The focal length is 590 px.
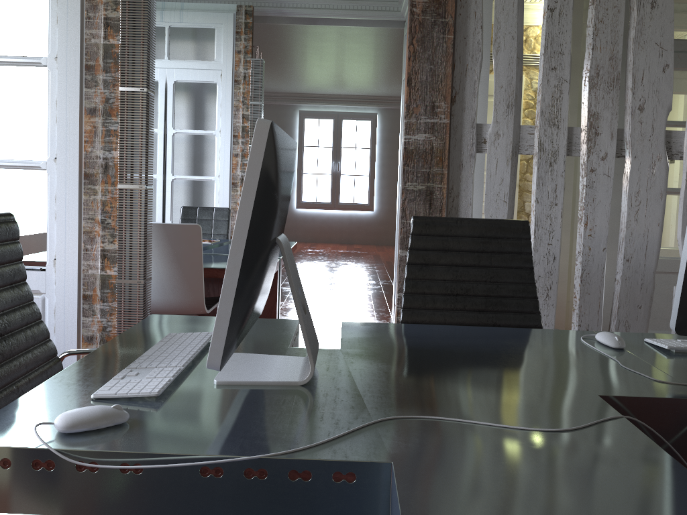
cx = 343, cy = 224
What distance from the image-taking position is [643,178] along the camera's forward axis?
2.40 m

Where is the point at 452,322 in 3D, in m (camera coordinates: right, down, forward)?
(0.37, 0.34, 2.02)

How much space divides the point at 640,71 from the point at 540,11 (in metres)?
3.77

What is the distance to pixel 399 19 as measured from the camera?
5.79 meters

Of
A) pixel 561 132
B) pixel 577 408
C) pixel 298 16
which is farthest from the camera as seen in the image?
pixel 298 16

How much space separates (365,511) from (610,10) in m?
2.23

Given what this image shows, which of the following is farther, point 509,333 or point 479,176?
point 479,176

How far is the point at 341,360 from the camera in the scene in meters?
1.30

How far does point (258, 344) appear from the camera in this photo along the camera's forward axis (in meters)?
1.41

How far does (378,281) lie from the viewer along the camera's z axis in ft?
23.9

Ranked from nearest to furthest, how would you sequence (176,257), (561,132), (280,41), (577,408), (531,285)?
(577,408)
(531,285)
(561,132)
(176,257)
(280,41)

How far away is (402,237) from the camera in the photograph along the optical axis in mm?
2383

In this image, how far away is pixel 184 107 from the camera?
5919mm

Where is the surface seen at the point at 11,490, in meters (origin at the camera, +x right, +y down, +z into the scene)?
(-0.46, 0.37, 0.83)

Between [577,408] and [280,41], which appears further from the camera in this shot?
[280,41]

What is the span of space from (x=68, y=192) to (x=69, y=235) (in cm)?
18

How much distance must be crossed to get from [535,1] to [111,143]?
4.71 metres

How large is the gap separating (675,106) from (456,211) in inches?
192

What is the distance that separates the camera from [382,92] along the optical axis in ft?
37.4

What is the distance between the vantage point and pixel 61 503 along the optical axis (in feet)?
2.72

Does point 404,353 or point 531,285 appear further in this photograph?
point 531,285

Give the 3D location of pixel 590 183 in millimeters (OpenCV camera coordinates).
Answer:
(997, -166, 2403)

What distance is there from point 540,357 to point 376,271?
6816mm
